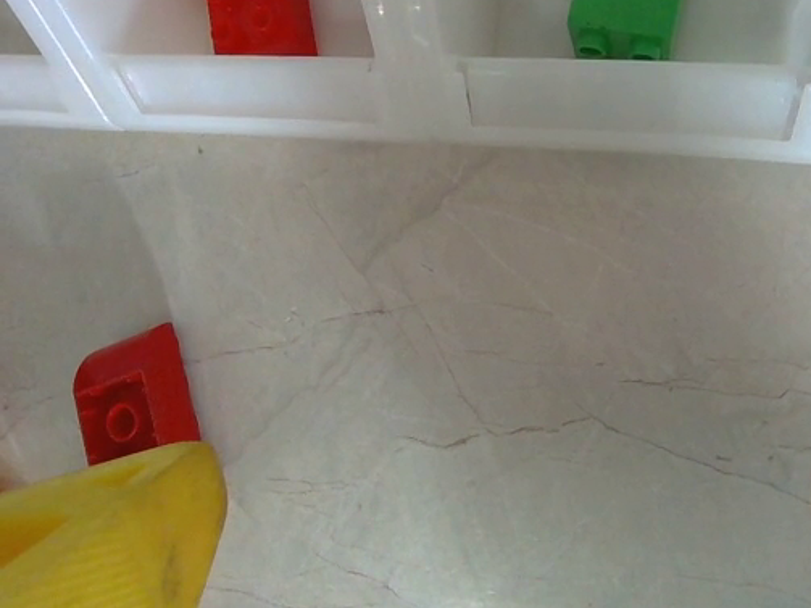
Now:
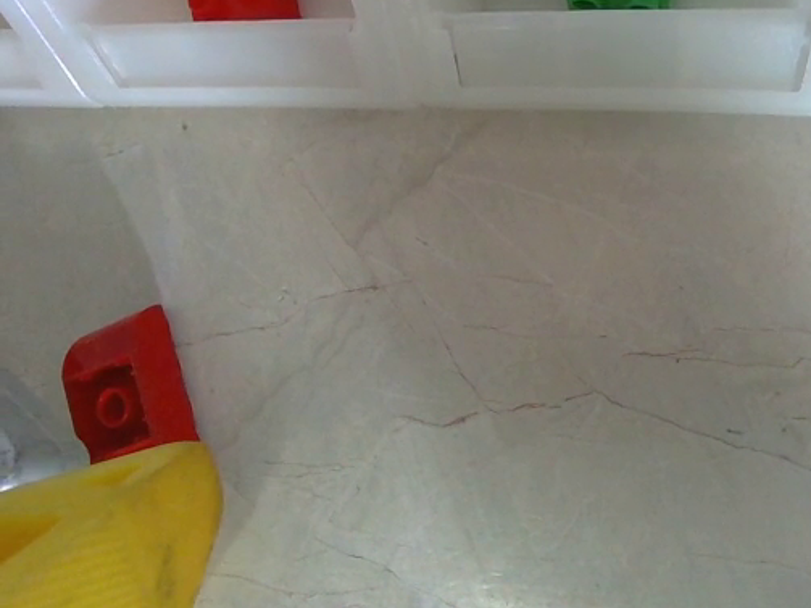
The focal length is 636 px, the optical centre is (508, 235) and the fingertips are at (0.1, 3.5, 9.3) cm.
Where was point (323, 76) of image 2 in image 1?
[338, 110]
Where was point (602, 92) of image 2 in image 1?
[605, 135]
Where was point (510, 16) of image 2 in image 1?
[521, 62]
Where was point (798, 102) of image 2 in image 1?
[789, 150]
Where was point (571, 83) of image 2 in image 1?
[576, 126]
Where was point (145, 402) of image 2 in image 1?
[154, 417]
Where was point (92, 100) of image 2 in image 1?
[114, 124]
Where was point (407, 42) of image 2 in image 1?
[422, 82]
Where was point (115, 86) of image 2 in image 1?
[138, 112]
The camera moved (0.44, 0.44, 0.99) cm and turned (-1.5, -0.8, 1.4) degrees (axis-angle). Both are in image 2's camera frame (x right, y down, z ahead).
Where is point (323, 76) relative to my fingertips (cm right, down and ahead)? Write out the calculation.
In image 1: (338, 110)
Lens distortion: small
With the camera's turn undone = (338, 110) rotated by (1.5, 0.8, -1.4) degrees = (343, 97)
Parallax in y = 97 - 76 = 21 px
Pixels from centre = 97 - 235 = -138 px
Depth = (focal length * move down - pixels from centre * move ahead) / parallax = (636 * 0.44 - (-138) * 0.99) / 21 = (279.84 - (-136.62)) / 21 = 416.46 / 21 = 19.8 cm
Right of the camera = (x - centre x) * depth / focal length = (323 - 508) * 19.8 / 636 = -5.8 cm
Down from the camera = (y - centre y) * depth / focal length = (76 - 235) * 19.8 / 636 = -5.0 cm
Offset = (right, down, depth) - fingertips = (-5.8, -5.0, 19.8) - (0.1, 3.5, 9.3) = (-5.9, -8.5, 10.5) cm
Between the fingers? no
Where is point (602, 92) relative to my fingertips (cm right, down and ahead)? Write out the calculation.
In image 1: (605, 135)
Lens distortion: small
With the camera's turn undone = (605, 135) rotated by (1.5, 0.8, -1.4) degrees = (612, 115)
Parallax in y = 115 - 92 = 23 px
Pixels from centre = 115 - 235 = -120 px
Depth = (focal length * move down - pixels from centre * move ahead) / parallax = (636 * 0.44 - (-120) * 0.99) / 23 = (279.84 - (-118.8)) / 23 = 398.64 / 23 = 17.3 cm
Right of the camera = (x - centre x) * depth / focal length = (602 - 508) * 17.3 / 636 = 2.6 cm
Down from the camera = (y - centre y) * depth / focal length = (92 - 235) * 17.3 / 636 = -3.9 cm
Offset = (right, down, depth) - fingertips = (2.6, -3.9, 17.3) - (0.1, 3.5, 9.3) = (2.5, -7.4, 8.0) cm
Between the fingers? no
